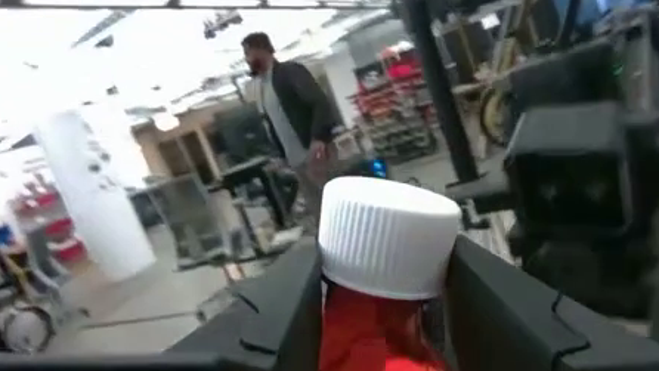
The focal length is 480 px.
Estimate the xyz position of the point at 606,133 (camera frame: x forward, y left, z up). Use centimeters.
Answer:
(18.2, -10.8, 2.0)

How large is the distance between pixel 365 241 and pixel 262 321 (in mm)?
30

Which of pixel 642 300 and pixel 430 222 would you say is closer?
pixel 430 222

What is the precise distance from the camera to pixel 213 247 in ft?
11.967

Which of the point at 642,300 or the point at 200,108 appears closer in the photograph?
the point at 642,300

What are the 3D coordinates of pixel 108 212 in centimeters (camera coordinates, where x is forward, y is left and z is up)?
(542.5, 247.4, -29.5)

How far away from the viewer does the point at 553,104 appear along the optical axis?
0.246 m

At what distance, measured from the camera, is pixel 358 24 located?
5401 mm

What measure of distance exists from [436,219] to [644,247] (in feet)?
0.489

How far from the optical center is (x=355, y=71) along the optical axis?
540.5 centimetres

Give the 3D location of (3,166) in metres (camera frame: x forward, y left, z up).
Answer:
(4.893, 3.300, 0.196)

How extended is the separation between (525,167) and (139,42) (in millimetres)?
5665

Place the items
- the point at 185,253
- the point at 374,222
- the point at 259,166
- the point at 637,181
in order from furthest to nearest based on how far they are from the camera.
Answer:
the point at 259,166 > the point at 185,253 > the point at 637,181 > the point at 374,222

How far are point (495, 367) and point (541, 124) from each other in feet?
0.497

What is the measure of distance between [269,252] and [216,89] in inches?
79.90

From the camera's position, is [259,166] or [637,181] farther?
[259,166]

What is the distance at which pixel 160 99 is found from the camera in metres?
5.337

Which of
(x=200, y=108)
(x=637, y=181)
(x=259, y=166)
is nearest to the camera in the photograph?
(x=637, y=181)

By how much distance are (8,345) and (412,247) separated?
10.800ft

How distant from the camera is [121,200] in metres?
5.476

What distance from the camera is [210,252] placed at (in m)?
3.653

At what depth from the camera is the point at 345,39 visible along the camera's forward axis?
542.4cm

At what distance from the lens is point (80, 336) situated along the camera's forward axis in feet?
14.379
